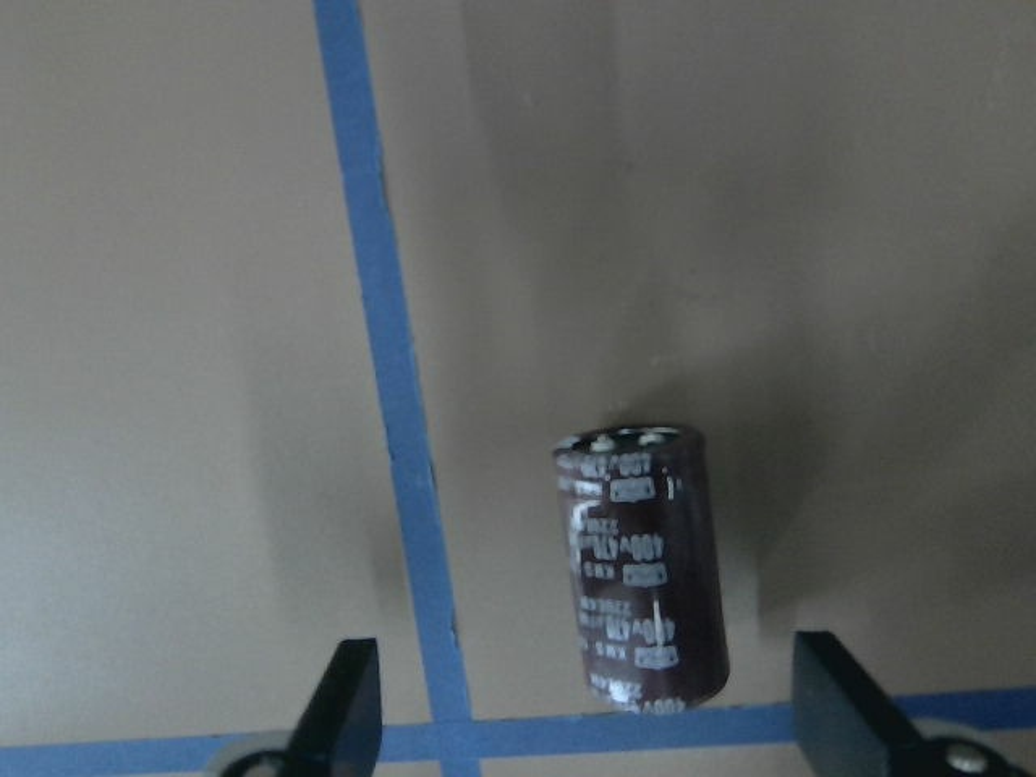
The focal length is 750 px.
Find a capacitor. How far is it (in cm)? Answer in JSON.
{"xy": [632, 481], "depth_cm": 13.7}
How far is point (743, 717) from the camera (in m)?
0.171
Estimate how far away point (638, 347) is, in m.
0.160
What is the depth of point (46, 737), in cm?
19.3
